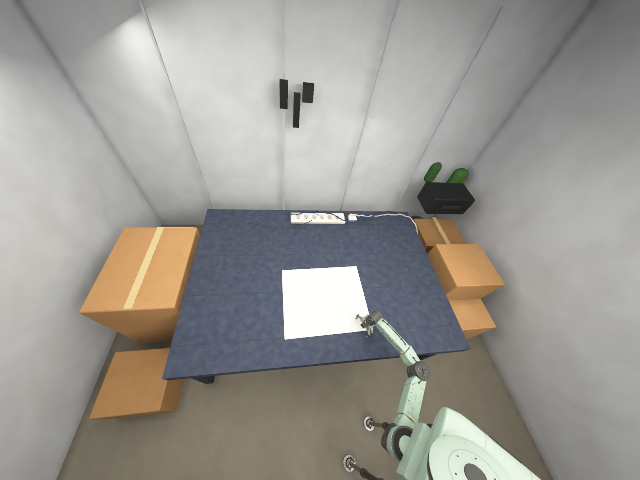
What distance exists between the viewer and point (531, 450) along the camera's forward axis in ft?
6.246

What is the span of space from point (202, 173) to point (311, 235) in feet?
4.285

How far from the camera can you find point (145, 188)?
93.43 inches

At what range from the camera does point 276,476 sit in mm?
1627

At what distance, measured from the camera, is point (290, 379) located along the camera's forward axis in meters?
1.996

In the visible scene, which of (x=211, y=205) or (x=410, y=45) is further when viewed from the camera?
(x=211, y=205)

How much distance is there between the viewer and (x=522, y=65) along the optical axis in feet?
5.970

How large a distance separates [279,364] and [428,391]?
5.045 ft

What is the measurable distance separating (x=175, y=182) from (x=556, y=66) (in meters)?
3.476

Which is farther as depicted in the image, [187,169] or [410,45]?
[187,169]

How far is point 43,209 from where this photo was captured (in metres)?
1.427

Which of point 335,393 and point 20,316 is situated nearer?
point 20,316

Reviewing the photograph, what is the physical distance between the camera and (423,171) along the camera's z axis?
2576 millimetres

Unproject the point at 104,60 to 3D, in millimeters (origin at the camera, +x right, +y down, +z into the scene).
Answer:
(-1457, -1214, 1533)

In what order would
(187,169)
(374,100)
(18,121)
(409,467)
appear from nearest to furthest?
(409,467), (18,121), (374,100), (187,169)

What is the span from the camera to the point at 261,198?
8.681 feet

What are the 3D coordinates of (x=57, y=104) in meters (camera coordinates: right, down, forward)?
(-1.761, -0.909, 1.522)

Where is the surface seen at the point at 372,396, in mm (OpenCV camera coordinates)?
(462, 1377, 1995)

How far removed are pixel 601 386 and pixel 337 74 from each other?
2873 millimetres

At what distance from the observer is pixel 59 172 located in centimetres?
153.2

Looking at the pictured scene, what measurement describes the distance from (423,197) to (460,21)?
4.533ft

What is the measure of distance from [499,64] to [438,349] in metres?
2.246

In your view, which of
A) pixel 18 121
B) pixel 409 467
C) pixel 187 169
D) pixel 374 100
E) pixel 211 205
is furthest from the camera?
pixel 211 205
